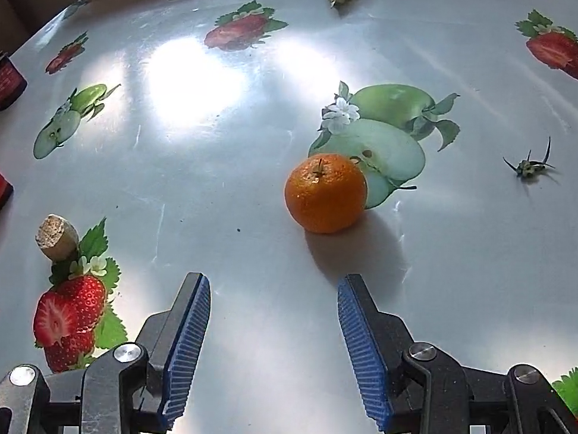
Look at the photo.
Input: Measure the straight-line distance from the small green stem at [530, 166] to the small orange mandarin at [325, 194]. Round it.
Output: 11 cm
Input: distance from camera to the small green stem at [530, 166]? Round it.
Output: 15 cm
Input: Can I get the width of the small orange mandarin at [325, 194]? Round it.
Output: 4 cm
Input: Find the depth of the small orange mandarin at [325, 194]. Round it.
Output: 15 cm
